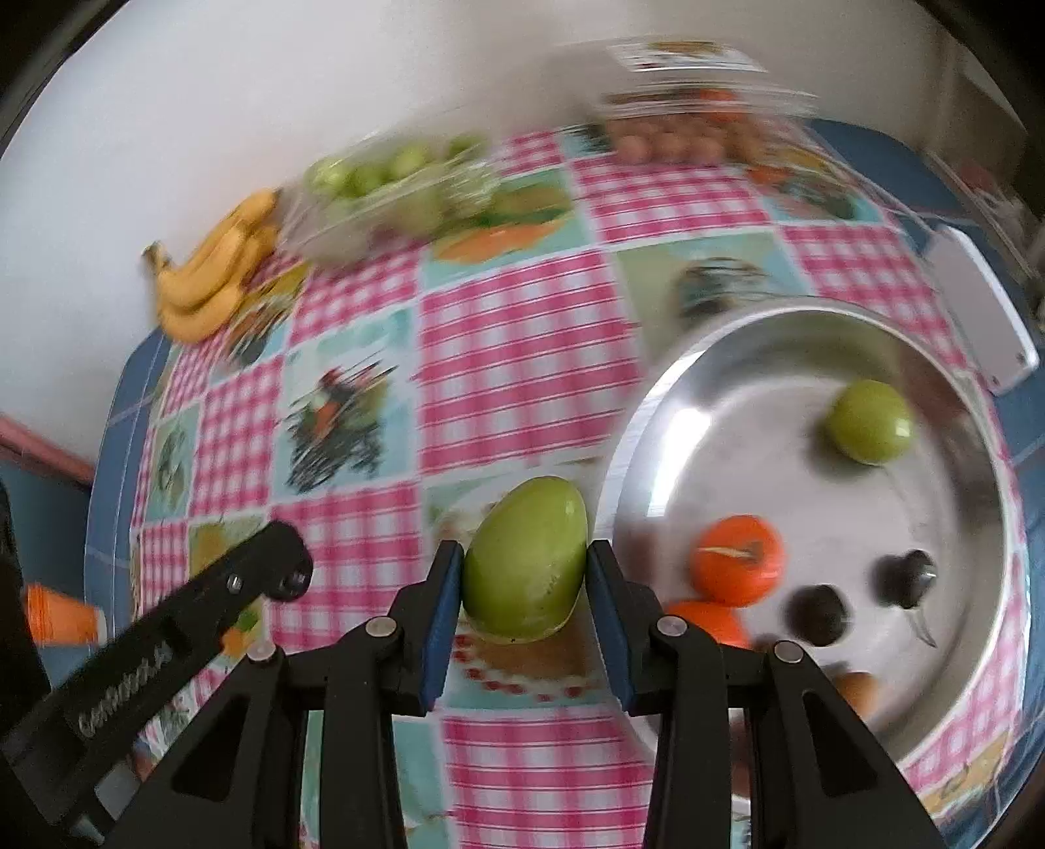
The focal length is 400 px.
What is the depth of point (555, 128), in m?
0.30
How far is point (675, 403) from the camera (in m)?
0.16
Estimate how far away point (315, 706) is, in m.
0.07
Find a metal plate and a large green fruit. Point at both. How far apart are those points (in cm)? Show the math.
Metal plate: at (723, 434), depth: about 17.2 cm
Large green fruit: at (524, 561), depth: about 10.8 cm
Gap in the image plane: about 10.2 cm
Depth gap = 17.2 - 10.8 = 6.4 cm
Total distance = sqrt(gap in the image plane^2 + depth gap^2) = sqrt(10.2^2 + 6.4^2) = 12.0 cm
